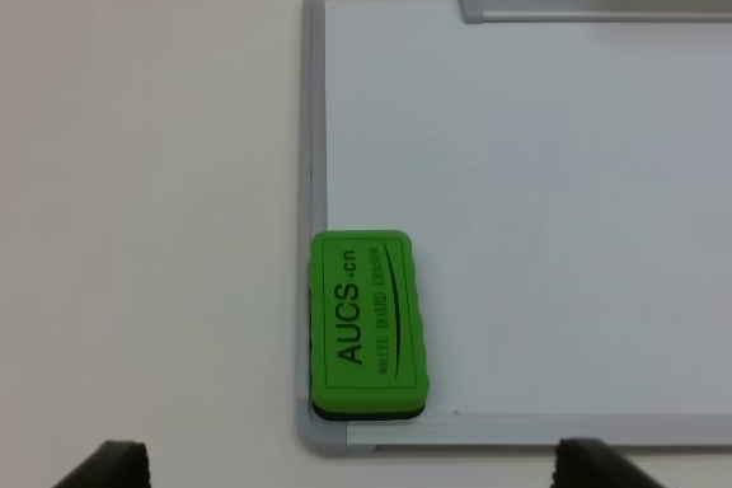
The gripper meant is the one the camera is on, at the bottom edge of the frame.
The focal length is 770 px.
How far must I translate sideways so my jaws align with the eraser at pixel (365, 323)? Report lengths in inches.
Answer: Right by 0.6 inches.
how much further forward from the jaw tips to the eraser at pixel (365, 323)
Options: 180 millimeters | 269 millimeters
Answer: 269 millimeters
